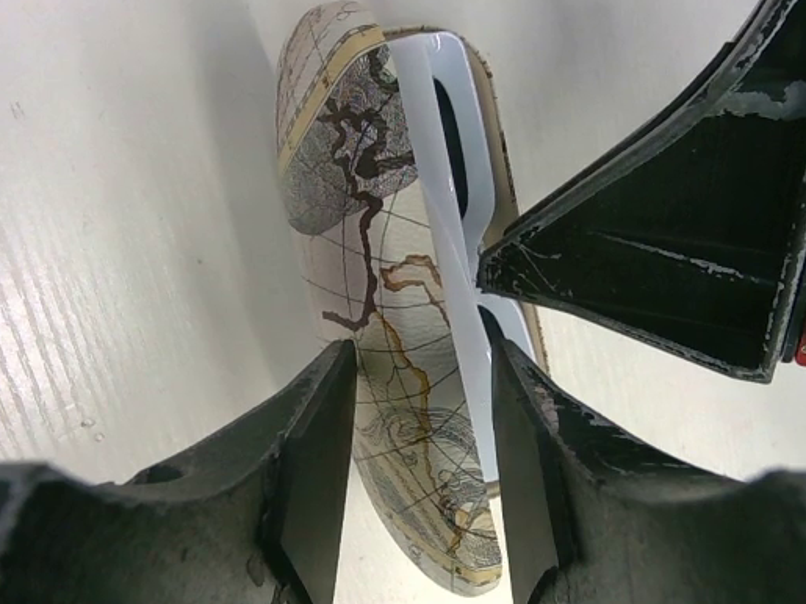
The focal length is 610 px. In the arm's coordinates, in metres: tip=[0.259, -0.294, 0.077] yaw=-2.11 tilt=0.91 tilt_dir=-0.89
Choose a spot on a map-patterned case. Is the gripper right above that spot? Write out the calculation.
Map-patterned case: pixel (352, 197)
Where the gripper would land: (420, 353)
Gap right in the picture ≈ -0.020 m
Gap up in the picture ≈ 0.037 m
Picture right, in the arm's axes = (cos(yaw), sin(yaw)) = (cos(-2.11), sin(-2.11)) = (-0.513, -0.858)
Picture up, in the arm's axes = (-sin(yaw), cos(yaw)) = (0.858, -0.513)
Move = gap right × picture right + gap up × picture up = -0.020 × (-0.513, -0.858) + 0.037 × (0.858, -0.513) = (0.042, -0.002) m
Target = tip + move = (0.259, -0.294) + (0.042, -0.002) = (0.301, -0.296) m
Distance to move = √(0.042² + (-0.002)²) = 0.042 m
Lined up (within 0.02 m)? 0.042 ≥ 0.02, so no
